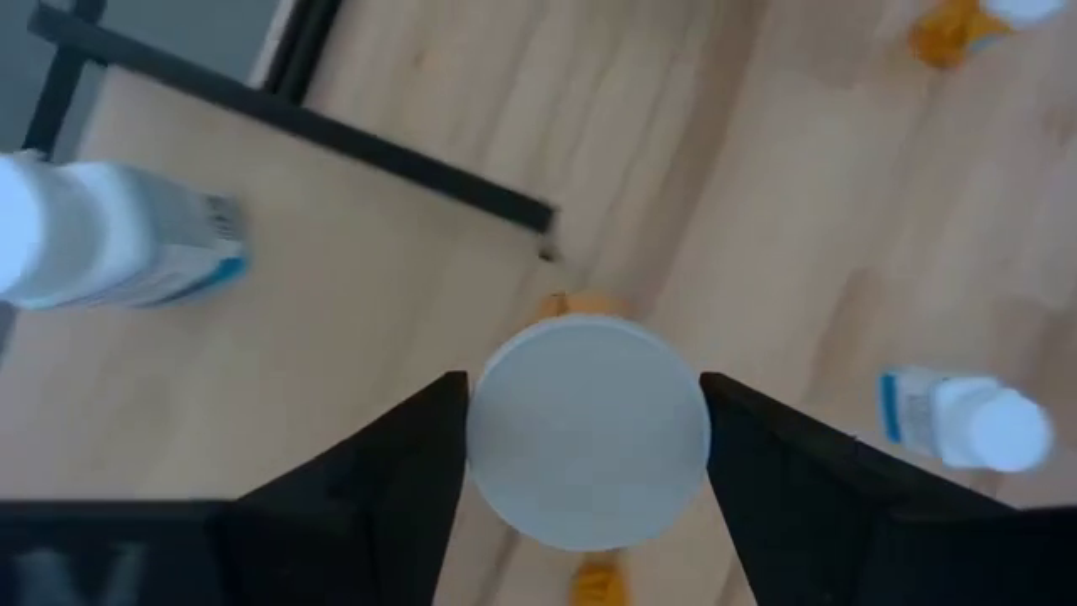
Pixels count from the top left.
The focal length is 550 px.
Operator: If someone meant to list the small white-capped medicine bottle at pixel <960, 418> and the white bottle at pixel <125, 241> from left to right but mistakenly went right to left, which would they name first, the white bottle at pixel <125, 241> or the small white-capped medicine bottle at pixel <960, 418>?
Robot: the small white-capped medicine bottle
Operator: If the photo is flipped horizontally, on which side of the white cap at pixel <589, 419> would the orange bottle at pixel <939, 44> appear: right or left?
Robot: left
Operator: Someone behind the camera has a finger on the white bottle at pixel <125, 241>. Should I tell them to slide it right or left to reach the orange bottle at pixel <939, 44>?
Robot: right
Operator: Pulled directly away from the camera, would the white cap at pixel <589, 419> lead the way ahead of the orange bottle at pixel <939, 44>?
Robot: no
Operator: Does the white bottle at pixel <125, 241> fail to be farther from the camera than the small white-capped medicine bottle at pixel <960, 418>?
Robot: yes
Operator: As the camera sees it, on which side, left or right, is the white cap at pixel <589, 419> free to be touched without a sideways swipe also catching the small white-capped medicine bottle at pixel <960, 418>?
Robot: left
